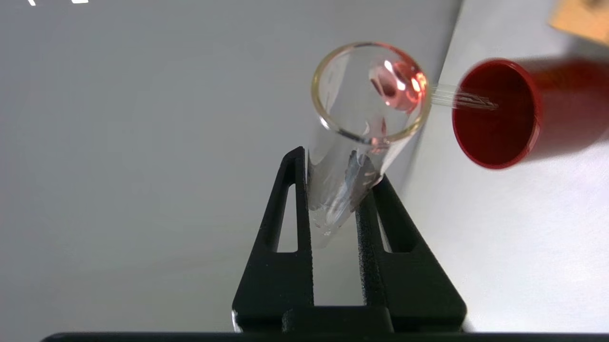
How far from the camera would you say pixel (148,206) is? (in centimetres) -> 44.5
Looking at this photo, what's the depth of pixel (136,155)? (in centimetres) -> 39.5
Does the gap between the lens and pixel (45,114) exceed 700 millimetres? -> nope
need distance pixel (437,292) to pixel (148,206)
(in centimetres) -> 45.4
